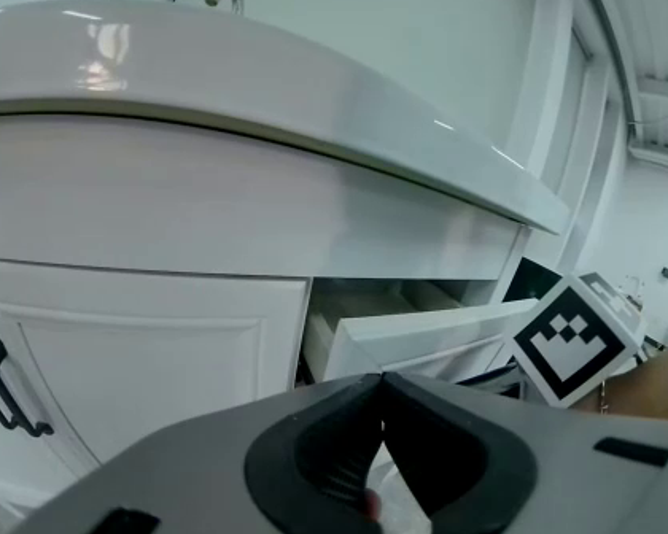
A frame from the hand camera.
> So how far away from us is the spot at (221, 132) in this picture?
13.2 centimetres, roughly.
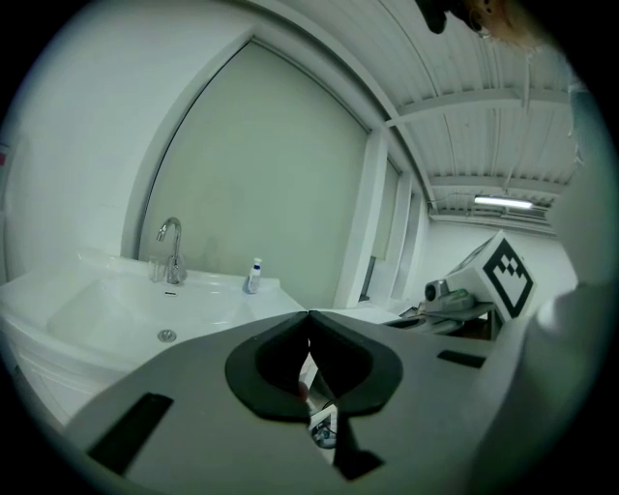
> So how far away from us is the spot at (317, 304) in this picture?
131.7 centimetres, roughly.
